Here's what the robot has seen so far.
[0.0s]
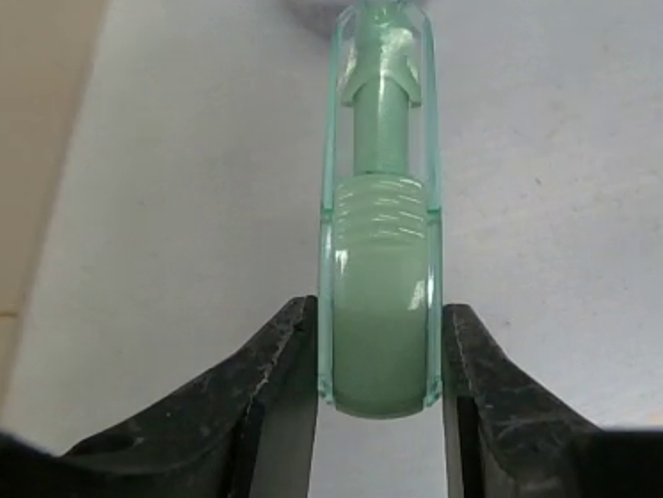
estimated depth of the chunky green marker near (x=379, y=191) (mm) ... 142
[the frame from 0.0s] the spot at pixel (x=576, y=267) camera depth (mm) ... 271
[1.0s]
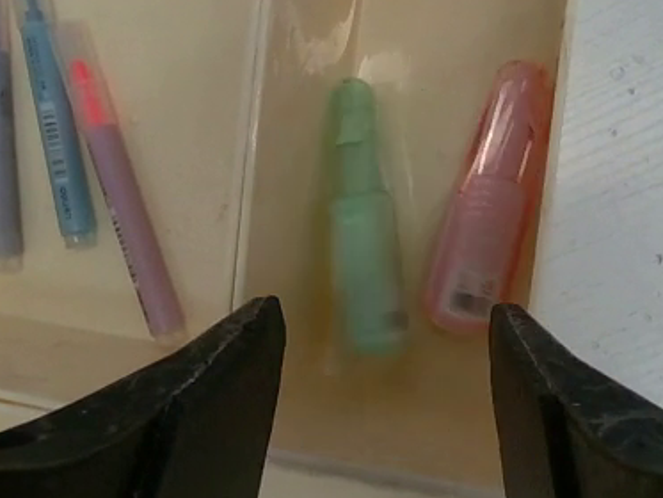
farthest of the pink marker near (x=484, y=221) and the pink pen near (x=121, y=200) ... pink pen
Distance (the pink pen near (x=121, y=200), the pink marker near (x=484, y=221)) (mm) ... 127
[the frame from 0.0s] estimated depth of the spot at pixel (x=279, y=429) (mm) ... 95
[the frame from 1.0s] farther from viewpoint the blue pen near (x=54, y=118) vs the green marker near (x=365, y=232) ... blue pen
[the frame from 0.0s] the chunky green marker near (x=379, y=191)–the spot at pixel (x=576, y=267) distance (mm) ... 157
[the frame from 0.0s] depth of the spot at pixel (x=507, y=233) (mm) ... 276
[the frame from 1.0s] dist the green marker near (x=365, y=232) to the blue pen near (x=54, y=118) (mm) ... 121
